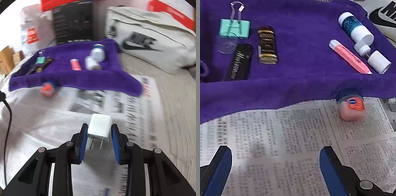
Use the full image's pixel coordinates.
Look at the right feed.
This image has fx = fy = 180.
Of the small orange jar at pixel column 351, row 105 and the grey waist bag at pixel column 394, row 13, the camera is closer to the small orange jar.
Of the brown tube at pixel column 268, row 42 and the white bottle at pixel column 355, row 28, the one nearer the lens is the brown tube.
